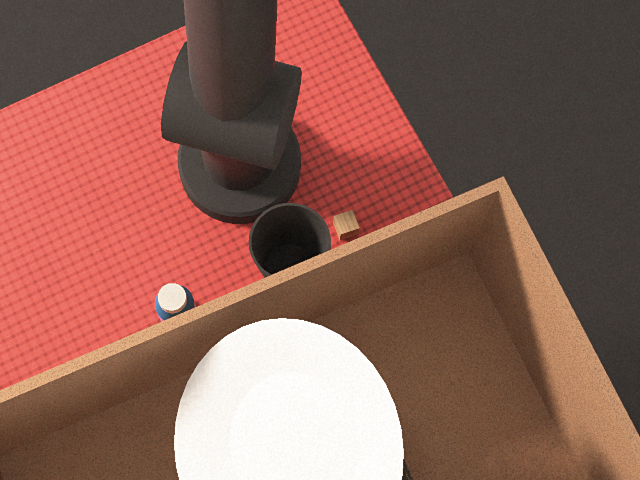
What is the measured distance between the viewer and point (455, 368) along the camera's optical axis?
1.34 meters

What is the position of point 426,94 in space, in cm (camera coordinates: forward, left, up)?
(240.8, -21.5, 29.3)

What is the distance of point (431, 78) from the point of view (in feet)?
7.93

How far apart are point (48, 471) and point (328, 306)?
0.35 metres

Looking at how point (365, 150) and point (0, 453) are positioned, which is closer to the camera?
point (0, 453)

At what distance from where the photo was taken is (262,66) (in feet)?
3.67

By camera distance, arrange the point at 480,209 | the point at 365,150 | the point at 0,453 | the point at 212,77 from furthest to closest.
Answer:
the point at 365,150
the point at 0,453
the point at 480,209
the point at 212,77

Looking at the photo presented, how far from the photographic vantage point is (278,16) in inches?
58.01

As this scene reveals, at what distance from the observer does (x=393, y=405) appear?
42.06 inches

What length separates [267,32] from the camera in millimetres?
1079

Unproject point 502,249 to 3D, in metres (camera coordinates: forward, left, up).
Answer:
(1.247, -0.191, -0.010)

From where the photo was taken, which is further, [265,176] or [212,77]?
[265,176]

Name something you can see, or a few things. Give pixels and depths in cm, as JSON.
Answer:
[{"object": "cup", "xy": [287, 237], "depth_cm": 136.5}]

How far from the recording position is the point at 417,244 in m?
1.24

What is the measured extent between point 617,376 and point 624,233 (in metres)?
0.28

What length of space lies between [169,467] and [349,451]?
0.927 ft

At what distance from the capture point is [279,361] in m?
1.14

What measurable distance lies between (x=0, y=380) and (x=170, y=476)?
8.69 inches
